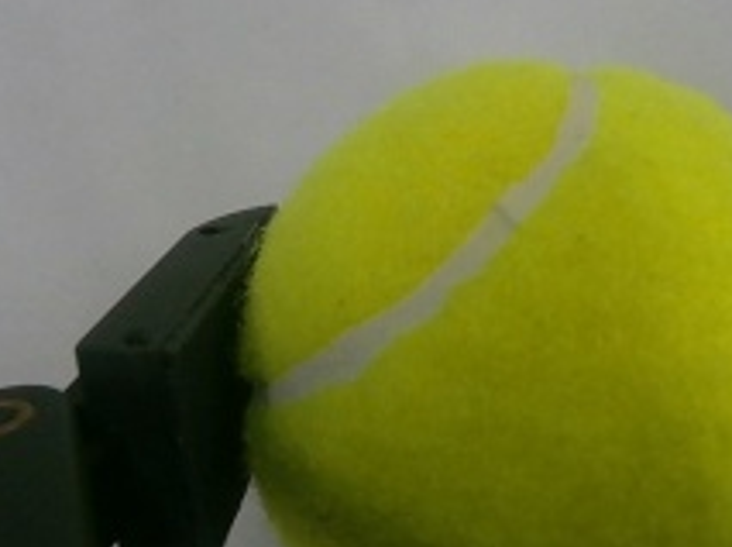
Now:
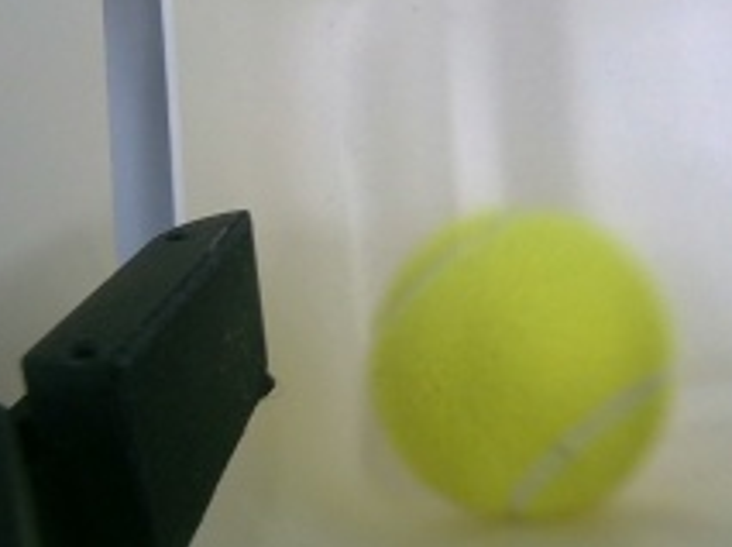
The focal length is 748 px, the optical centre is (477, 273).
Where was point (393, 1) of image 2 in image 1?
out of view
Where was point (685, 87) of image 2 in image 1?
out of view
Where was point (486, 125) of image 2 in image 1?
out of view
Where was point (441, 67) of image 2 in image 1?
out of view
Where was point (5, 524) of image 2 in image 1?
on the gripper
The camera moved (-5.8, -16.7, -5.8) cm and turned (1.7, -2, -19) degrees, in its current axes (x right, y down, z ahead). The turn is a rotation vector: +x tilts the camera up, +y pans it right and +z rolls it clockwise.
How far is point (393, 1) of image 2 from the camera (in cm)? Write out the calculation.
In image 1: out of view, so can't triangulate
Depth: about 22.9 cm
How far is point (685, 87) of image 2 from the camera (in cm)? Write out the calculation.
In image 1: out of view, so can't triangulate
Depth: about 22.7 cm
